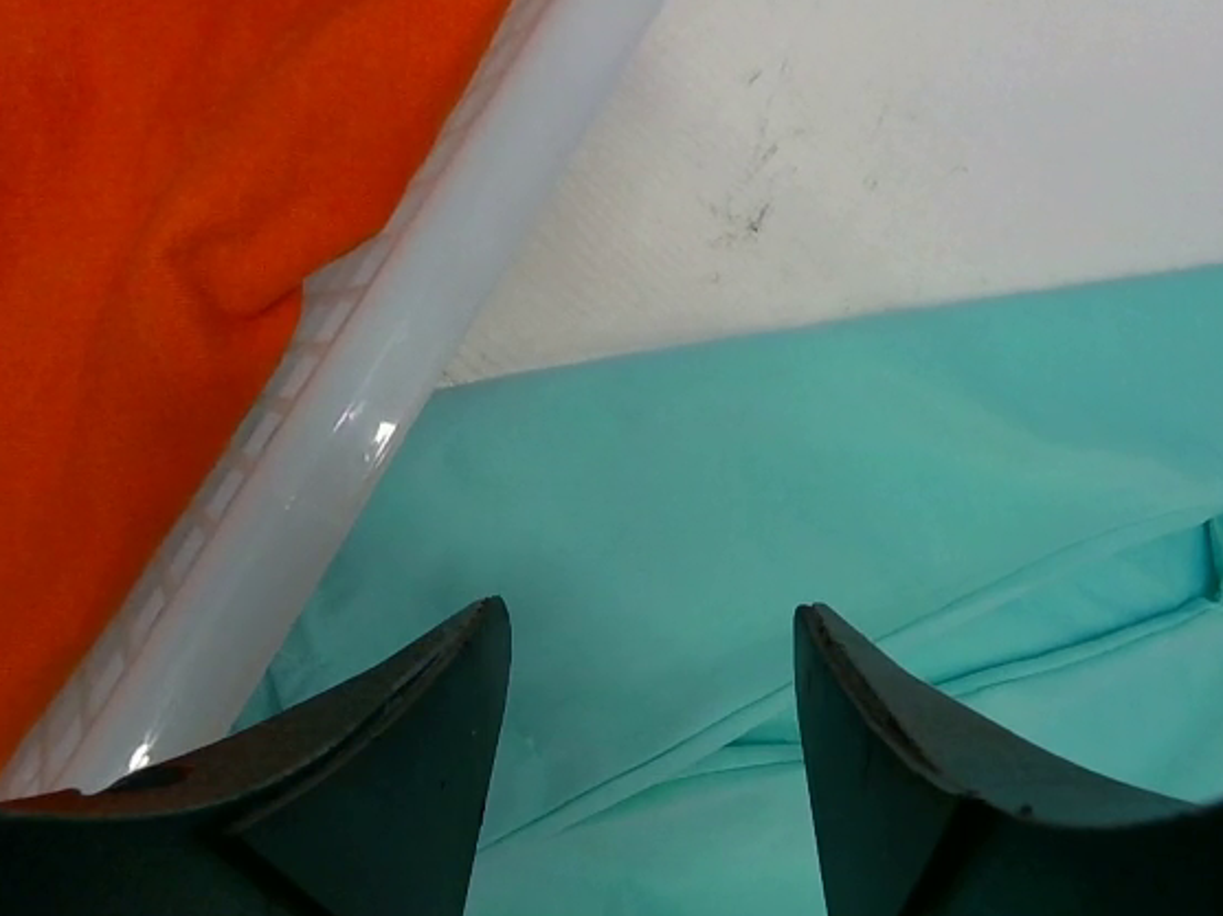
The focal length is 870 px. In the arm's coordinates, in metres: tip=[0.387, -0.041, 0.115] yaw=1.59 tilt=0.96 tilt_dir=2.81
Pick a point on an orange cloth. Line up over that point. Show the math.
Orange cloth: pixel (113, 354)
Spot straight below the gripper: (511, 579)
Gap right in the image ≈ -0.082 m
Gap up in the image ≈ 0.041 m
Image right, in the arm's axes = (cos(yaw), sin(yaw)) = (cos(1.59), sin(1.59)) = (-0.019, 1.000)
Image up, in the arm's axes = (-sin(yaw), cos(yaw)) = (-1.000, -0.019)
Move = gap right * image right + gap up * image up = -0.082 * (-0.019, 1.000) + 0.041 * (-1.000, -0.019) = (-0.039, -0.083) m
Goal = tip + move = (0.387, -0.041) + (-0.039, -0.083) = (0.348, -0.124) m
Distance to move = sqrt((-0.039)^2 + (-0.083)^2) = 0.092 m
Lined up to begin with (within 0.02 m)? 0.092 >= 0.02, so no
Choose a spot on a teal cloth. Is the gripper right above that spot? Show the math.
Teal cloth: pixel (1098, 504)
Spot straight below the gripper: (511, 579)
Gap right in the image ≈ 0.229 m
Gap up in the image ≈ 0.024 m
Image right, in the arm's axes = (cos(yaw), sin(yaw)) = (cos(1.59), sin(1.59)) = (-0.019, 1.000)
Image up, in the arm's axes = (-sin(yaw), cos(yaw)) = (-1.000, -0.019)
Move = gap right * image right + gap up * image up = 0.229 * (-0.019, 1.000) + 0.024 * (-1.000, -0.019) = (-0.028, 0.229) m
Goal = tip + move = (0.387, -0.041) + (-0.028, 0.229) = (0.359, 0.188) m
Distance to move = sqrt((-0.028)^2 + 0.229^2) = 0.231 m
Lined up (within 0.02 m)? 0.231 >= 0.02, so no
